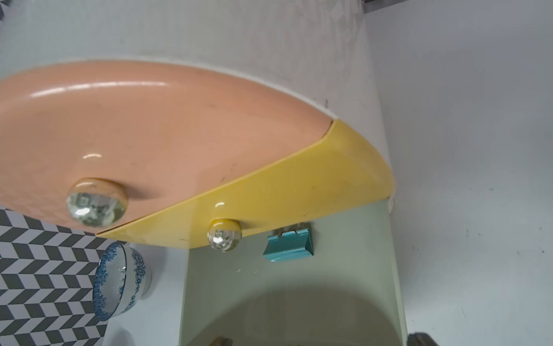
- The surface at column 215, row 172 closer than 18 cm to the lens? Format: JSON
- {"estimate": true}
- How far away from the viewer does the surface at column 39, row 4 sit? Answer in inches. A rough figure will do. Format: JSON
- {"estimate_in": 3}
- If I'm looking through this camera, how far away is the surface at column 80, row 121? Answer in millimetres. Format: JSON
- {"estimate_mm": 84}
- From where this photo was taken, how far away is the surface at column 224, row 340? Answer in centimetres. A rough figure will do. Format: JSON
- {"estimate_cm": 8}
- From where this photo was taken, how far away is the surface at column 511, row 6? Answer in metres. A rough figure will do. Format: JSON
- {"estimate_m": 0.24}
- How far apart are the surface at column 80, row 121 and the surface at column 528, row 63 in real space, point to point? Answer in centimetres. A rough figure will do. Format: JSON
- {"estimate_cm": 31}
